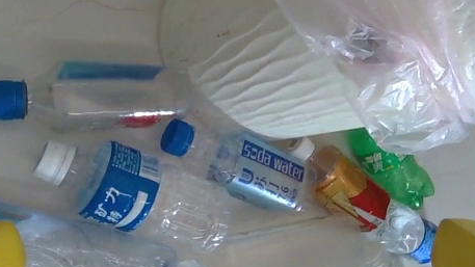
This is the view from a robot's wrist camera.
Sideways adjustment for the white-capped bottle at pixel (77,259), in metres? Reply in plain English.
Looks like 0.103 m to the left.
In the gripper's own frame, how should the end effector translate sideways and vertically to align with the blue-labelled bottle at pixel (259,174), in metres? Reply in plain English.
To center the blue-labelled bottle at pixel (259,174) on the tool axis, the gripper moves 0.033 m to the right and 0.162 m down.
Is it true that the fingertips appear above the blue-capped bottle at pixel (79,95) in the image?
No.
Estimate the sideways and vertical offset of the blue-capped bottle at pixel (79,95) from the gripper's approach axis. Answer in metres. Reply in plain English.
To line the gripper up with the blue-capped bottle at pixel (79,95) in its own frame, it should move 0.112 m to the left and 0.069 m down.
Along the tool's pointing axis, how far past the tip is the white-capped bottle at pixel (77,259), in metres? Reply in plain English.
0.136 m in the pointing direction.
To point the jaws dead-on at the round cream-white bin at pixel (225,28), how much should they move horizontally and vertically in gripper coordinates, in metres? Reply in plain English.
You'd move 0.001 m to the right and 0.022 m down.
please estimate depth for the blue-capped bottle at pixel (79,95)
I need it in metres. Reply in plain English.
0.318 m, roughly.
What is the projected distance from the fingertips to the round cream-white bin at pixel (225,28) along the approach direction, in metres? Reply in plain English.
I'd say 0.236 m.
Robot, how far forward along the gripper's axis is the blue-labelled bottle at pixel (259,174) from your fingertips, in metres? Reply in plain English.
0.239 m or so.
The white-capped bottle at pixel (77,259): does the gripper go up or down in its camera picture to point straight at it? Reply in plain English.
Down, in the image.
